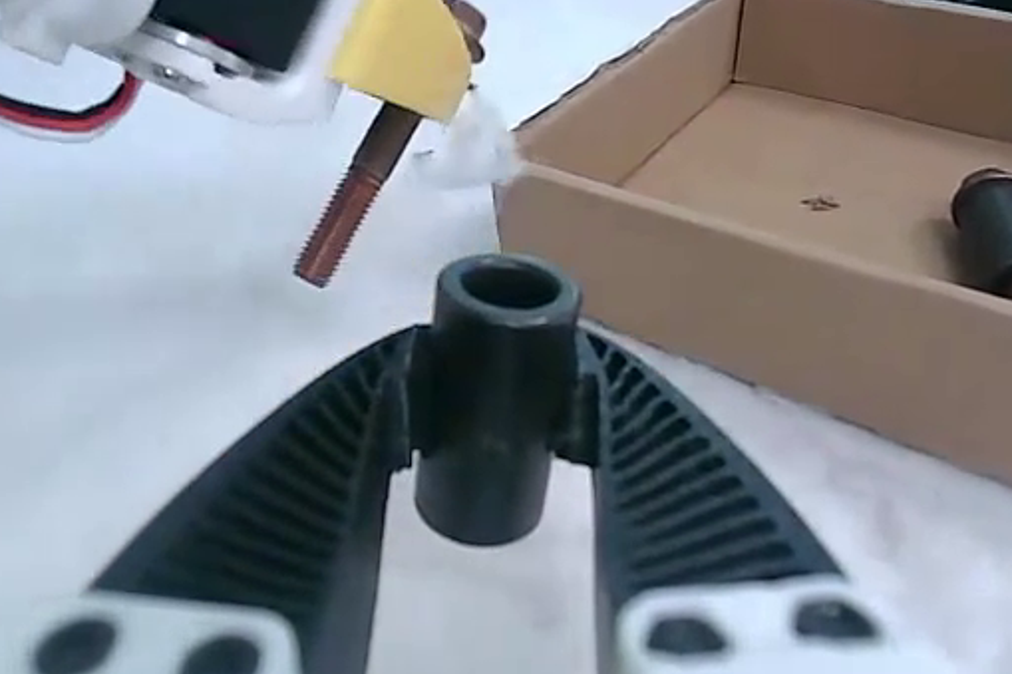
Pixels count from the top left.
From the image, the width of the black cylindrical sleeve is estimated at 20mm.
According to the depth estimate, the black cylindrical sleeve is 117mm from the camera.
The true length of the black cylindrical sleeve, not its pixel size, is 40mm.
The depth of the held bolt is 190mm.
